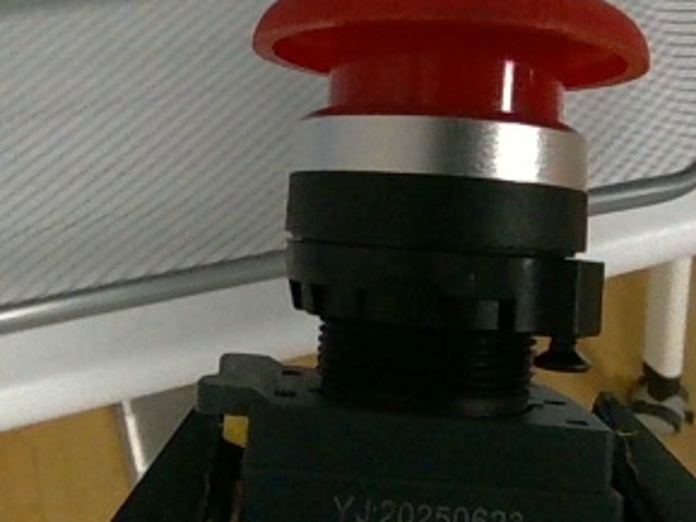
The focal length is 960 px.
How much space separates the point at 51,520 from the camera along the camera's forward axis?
0.963m

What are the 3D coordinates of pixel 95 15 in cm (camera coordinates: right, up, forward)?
(-8.7, 8.4, 32.2)

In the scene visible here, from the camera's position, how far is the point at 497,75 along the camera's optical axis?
0.274ft

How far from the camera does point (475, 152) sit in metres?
0.082

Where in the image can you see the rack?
[18, 150]

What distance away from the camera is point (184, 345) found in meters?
0.293

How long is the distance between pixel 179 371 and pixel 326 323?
0.686 ft

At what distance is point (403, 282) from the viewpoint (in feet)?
0.270

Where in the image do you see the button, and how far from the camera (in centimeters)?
(432, 294), 8.2 centimeters

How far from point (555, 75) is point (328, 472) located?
41 mm

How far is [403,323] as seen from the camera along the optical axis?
3.25 inches

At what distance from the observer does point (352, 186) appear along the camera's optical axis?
84mm

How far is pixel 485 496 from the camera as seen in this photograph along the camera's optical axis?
8.1cm

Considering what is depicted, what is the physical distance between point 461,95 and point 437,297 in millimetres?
18

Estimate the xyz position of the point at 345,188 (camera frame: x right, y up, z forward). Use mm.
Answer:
(0, 6, 84)

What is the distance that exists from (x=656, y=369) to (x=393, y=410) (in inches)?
39.71
